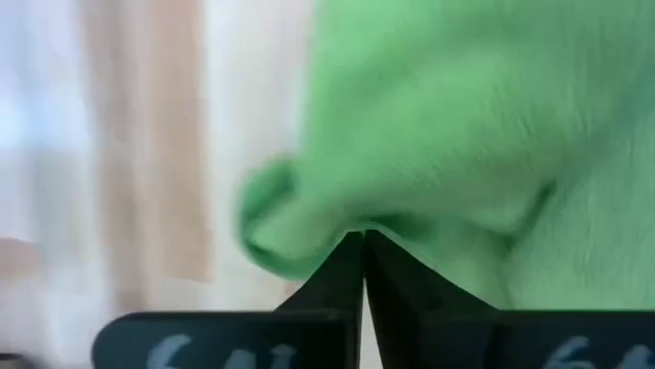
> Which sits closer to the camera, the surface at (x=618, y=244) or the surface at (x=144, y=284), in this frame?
The surface at (x=618, y=244)
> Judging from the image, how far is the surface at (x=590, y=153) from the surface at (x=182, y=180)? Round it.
Roughly 17 cm
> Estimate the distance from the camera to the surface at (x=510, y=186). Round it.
Roughly 11 cm
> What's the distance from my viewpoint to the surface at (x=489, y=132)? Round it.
Roughly 11 cm
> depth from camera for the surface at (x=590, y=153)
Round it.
Roughly 11 cm
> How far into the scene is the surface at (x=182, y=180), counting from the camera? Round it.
Roughly 17 cm
